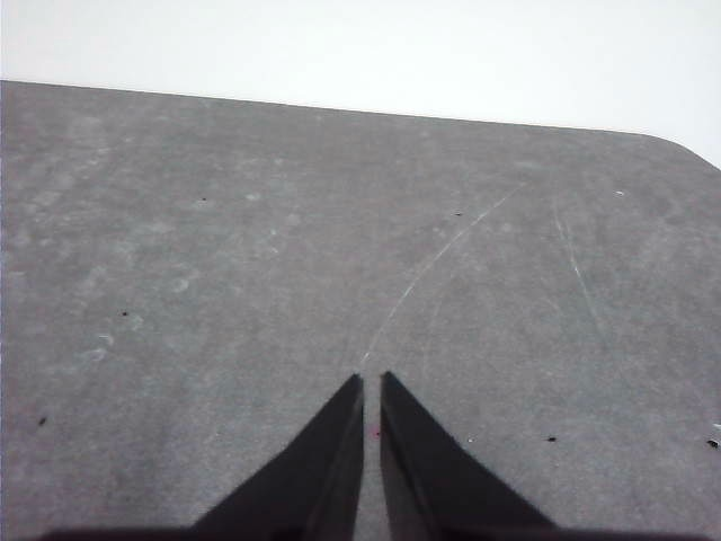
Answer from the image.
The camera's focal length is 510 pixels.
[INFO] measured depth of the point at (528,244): 443 mm.
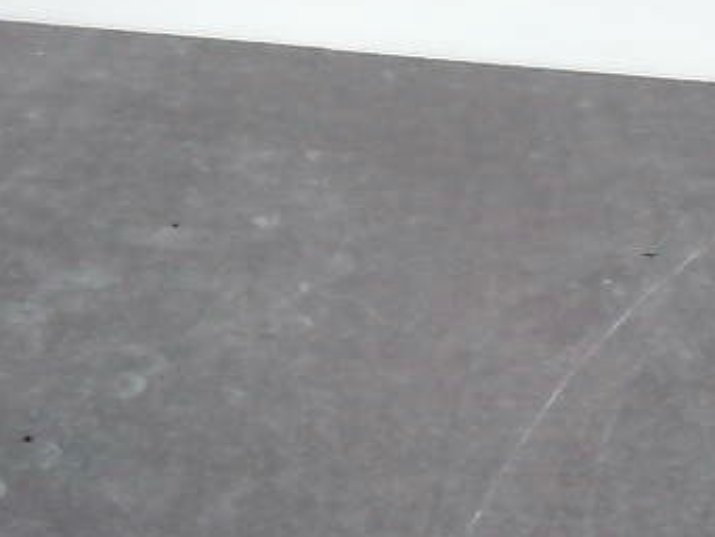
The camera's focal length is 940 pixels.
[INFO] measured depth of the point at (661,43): 700 mm.
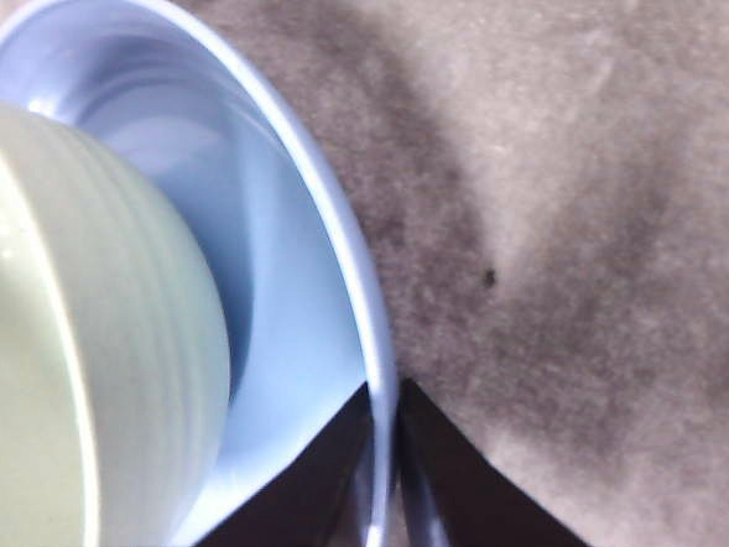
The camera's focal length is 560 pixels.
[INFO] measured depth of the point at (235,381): 167 mm.
